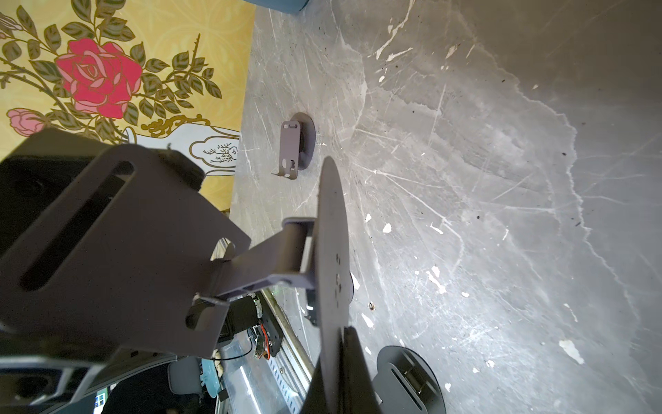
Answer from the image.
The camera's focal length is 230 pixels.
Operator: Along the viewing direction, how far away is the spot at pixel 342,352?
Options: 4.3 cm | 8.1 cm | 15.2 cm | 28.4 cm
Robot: 8.1 cm
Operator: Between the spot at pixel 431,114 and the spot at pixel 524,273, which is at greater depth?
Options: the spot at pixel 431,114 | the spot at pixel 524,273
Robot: the spot at pixel 431,114
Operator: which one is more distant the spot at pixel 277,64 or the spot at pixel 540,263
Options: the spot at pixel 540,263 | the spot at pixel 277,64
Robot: the spot at pixel 277,64
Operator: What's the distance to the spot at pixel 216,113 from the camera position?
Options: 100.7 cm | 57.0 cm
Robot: 57.0 cm
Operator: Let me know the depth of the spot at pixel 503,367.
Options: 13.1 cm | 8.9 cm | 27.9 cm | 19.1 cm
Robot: 19.1 cm
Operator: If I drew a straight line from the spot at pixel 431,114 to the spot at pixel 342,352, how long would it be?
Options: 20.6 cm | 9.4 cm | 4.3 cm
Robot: 20.6 cm
